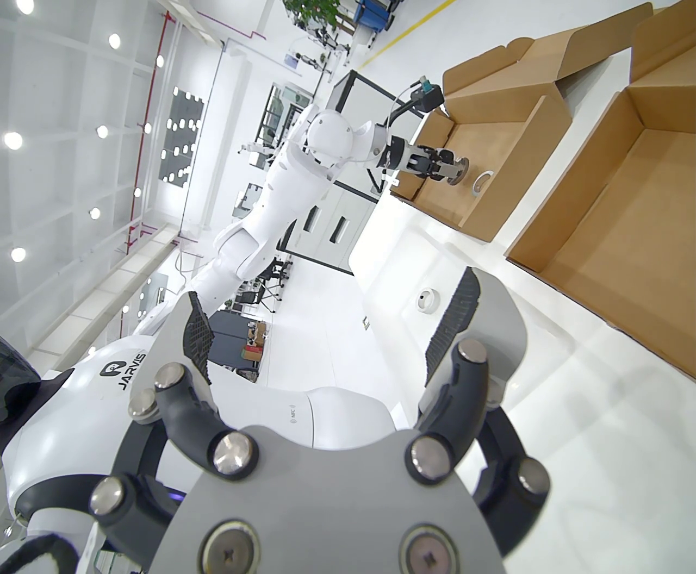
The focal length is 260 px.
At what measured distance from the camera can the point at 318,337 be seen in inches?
128.10

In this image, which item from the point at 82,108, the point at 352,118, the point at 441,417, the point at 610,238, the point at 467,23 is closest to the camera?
the point at 441,417

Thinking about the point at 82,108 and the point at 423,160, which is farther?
the point at 82,108

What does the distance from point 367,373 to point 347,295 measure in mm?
1003

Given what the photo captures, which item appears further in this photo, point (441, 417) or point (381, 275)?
point (381, 275)

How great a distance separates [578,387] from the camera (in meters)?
0.258

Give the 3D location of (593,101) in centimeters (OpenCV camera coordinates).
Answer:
(36.5, -24.9, 32.0)

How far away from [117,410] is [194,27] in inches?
254.45

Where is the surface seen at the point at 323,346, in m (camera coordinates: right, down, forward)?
(-0.127, 0.773, 3.012)

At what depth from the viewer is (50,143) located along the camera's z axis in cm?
319.3

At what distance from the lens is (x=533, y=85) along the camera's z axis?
0.347 m

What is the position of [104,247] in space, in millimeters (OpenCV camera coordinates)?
(-4471, -634, 4972)

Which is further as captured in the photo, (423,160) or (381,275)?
(381,275)

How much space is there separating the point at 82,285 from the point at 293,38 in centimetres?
614.0

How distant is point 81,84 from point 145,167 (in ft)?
7.291

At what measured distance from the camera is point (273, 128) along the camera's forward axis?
5.308 m

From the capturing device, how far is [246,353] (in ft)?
18.421

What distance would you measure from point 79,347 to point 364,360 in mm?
4921

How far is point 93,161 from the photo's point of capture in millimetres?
4060

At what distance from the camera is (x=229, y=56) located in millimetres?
4890

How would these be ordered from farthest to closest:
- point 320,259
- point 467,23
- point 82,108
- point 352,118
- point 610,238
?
point 82,108 > point 467,23 > point 320,259 > point 352,118 > point 610,238

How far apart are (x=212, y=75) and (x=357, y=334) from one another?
19.542 feet

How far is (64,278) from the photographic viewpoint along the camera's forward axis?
13.869ft
